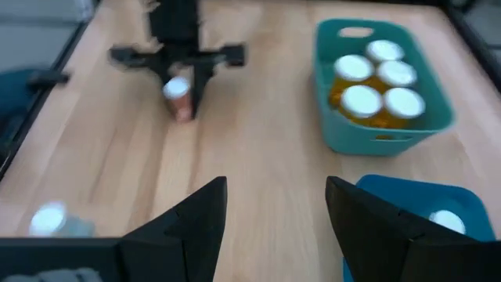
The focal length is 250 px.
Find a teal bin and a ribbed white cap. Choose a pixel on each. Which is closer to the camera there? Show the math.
Teal bin: at (350, 139), depth ≈ 30.3 cm
Ribbed white cap: at (49, 218), depth ≈ 22.0 cm
Depths: 22.0 < 30.3
Answer: ribbed white cap
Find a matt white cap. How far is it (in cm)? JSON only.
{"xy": [446, 218], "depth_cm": 23.8}
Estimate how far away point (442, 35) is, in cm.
50.5
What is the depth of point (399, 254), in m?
0.061
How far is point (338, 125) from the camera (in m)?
0.292
